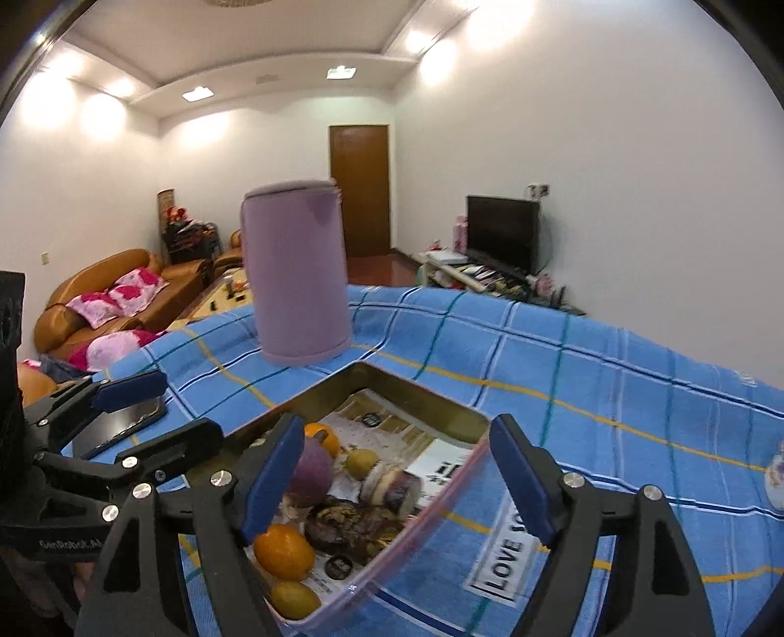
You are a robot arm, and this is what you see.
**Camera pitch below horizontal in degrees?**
Around 25 degrees

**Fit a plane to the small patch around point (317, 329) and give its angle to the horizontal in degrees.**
Around 86 degrees

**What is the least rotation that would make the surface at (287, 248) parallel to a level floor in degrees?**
Around 87 degrees

